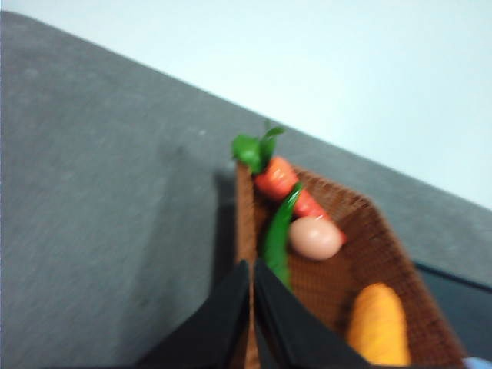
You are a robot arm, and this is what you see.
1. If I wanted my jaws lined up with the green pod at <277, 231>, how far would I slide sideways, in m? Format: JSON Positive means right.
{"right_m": 0.025}
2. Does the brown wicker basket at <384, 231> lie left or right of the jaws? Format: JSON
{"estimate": "right"}
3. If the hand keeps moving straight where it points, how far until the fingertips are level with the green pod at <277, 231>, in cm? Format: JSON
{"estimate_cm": 20.9}
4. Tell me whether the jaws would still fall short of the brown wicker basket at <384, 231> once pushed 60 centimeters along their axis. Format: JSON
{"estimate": false}
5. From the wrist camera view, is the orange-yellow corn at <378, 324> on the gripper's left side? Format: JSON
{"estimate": false}
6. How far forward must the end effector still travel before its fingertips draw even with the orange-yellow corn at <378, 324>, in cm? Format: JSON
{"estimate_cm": 12.0}
